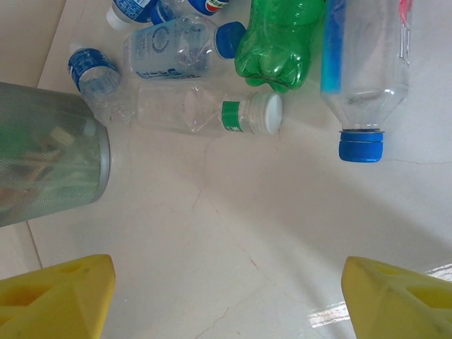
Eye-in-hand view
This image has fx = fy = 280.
If both were the same real size, which would look smaller in the photo: the green bottle @ (273, 54) or the blue-labelled bottle @ (124, 13)?
the blue-labelled bottle
If I want to set a napkin beside the blue-labelled bottle @ (124, 13) on the side away from the blue-capped bottle @ (366, 42), which side of the blue-labelled bottle @ (124, 13) is that in the image, right or left?
left
With +z pointing forward from the camera, does the blue-capped bottle @ (366, 42) have the greater z coordinate compared with the blue-labelled bottle @ (124, 13)?
no
Measuring horizontal pixel position from the image's left edge, is the blue-labelled bottle @ (124, 13) farther from that edge than the green bottle @ (273, 54)?
no
If you packed items into a bag while scanning the picture left to right, would the green bottle @ (273, 54) go in after the blue-capped bottle @ (366, 42)?
no
